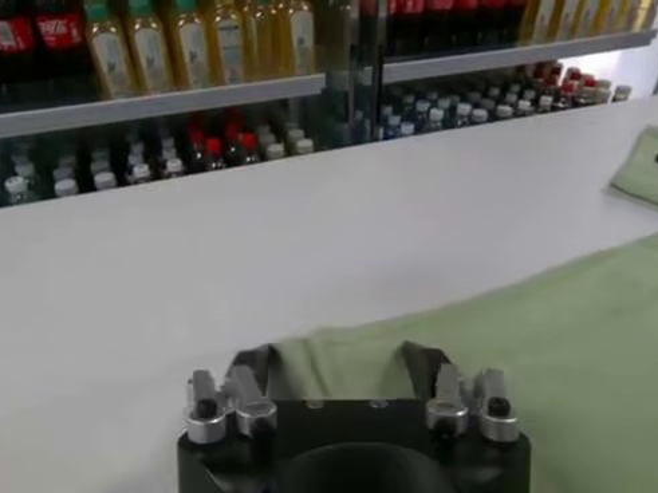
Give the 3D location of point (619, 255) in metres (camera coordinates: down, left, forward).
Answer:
(0.006, -0.194, 0.302)

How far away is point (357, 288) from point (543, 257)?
0.13 metres

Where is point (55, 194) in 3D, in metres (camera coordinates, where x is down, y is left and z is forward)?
(-0.103, 0.548, 0.860)

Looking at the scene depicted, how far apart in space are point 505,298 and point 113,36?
78.3 cm

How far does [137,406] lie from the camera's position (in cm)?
19.9

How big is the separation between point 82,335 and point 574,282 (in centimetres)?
29.1

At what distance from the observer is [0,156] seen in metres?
0.89

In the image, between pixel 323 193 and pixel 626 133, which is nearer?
pixel 323 193

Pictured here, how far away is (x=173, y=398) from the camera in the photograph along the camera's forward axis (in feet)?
0.67

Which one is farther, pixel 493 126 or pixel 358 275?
pixel 493 126

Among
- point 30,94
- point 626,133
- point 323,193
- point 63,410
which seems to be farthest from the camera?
point 30,94

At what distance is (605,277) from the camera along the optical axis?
28.4 cm

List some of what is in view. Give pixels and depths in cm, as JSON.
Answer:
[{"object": "green cloth", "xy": [580, 335], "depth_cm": 24.5}]

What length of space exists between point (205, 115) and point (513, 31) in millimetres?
764

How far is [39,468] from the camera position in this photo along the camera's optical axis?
174mm

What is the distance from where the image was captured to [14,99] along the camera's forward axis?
74.2 cm

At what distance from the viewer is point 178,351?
22.6cm

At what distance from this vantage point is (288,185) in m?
0.37
